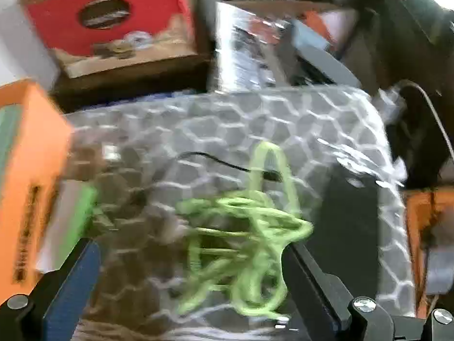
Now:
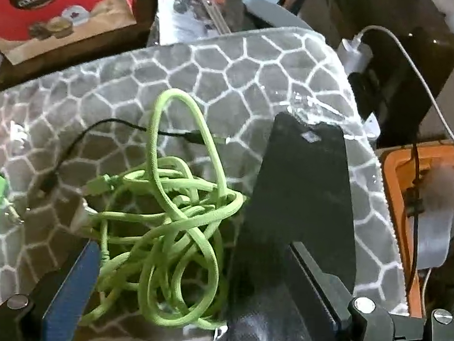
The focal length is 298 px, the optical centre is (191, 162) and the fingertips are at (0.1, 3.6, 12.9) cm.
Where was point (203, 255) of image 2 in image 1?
[274, 265]
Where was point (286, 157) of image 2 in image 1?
[332, 194]
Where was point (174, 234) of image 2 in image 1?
[255, 249]
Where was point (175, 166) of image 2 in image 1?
[257, 198]
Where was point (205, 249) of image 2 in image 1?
[276, 261]
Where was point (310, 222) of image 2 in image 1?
[345, 244]
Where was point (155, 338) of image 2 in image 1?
[228, 328]
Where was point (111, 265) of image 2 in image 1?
[202, 270]
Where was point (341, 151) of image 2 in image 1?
[374, 194]
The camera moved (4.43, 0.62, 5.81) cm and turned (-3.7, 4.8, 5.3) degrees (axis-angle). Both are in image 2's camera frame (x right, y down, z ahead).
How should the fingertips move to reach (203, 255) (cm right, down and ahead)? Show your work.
Same point in image 1: (274, 265)
Lens distortion: too large to triangulate
Estimated depth ≈ 16.1 cm
Right of the camera ≈ 0.7 cm
Down from the camera ≈ 5.2 cm
Offset = (right, down, depth) − fingertips = (0.7, 5.2, 16.1) − (0.1, 3.6, 12.9) = (0.6, 1.6, 3.2) cm
If I closed now, would that point be between the fingertips? no
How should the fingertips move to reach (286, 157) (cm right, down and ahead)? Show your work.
Same point in image 1: (332, 194)
Lens distortion: too large to triangulate
Estimated depth ≈ 17.8 cm
Right of the camera ≈ 5.9 cm
Down from the camera ≈ -0.4 cm
Offset = (right, down, depth) − fingertips = (5.9, -0.4, 17.8) − (0.1, 3.6, 12.9) = (5.8, -4.0, 4.9) cm
If I closed now, would that point be between the fingertips? no
